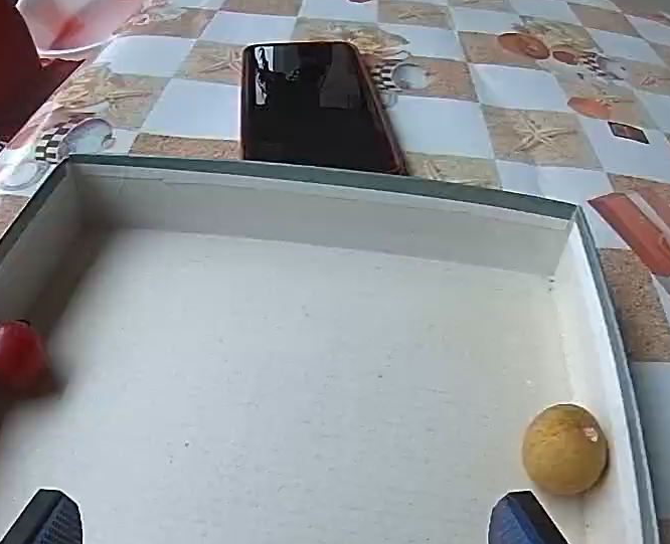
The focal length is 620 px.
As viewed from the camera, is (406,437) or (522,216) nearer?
(406,437)

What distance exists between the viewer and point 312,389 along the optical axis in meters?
0.200

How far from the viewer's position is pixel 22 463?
0.559ft

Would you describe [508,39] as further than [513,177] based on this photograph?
Yes

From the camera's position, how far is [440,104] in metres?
0.363

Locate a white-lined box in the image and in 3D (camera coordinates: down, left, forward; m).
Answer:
[319,208], at (-0.025, 0.006, 0.246)

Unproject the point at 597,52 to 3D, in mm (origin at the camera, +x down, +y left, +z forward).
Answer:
(-183, -217, 459)

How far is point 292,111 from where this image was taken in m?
0.329

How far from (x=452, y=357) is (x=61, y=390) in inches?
5.33

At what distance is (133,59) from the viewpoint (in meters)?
0.387

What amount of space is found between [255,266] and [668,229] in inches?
8.08

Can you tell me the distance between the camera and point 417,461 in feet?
0.596

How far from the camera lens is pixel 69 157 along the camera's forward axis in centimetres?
24.0

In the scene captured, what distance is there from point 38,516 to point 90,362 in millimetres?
117

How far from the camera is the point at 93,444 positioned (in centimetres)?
17.8

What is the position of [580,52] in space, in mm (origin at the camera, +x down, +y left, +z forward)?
(-180, -200, 455)

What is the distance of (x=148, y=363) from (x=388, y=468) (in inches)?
3.48

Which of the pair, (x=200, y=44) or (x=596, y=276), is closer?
(x=596, y=276)
